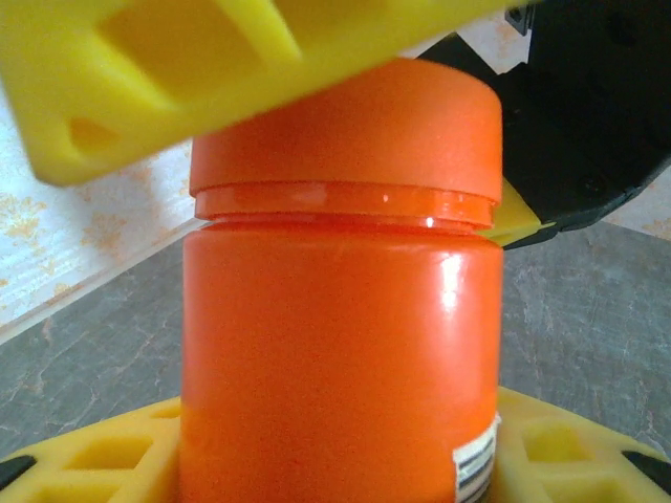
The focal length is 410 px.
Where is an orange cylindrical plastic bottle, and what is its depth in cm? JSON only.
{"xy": [343, 280], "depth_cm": 5.0}
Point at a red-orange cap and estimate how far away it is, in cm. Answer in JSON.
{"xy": [413, 125], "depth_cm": 5.1}
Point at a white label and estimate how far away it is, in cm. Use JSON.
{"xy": [474, 458], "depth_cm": 5.6}
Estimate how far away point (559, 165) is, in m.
0.097
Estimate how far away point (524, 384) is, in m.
0.368
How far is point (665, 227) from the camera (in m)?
0.575
